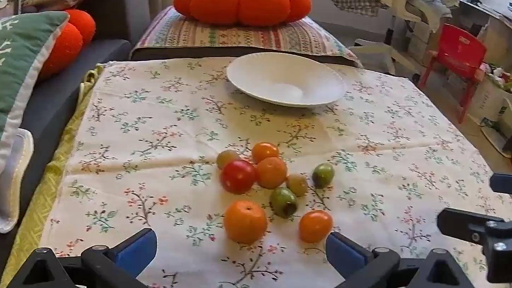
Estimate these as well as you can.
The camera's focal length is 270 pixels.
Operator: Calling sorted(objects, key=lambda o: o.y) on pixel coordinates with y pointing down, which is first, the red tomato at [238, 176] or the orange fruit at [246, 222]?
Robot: the red tomato
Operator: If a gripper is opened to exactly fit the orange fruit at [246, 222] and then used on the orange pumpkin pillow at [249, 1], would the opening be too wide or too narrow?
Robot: too narrow
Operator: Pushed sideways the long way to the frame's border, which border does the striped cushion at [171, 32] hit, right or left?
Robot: right
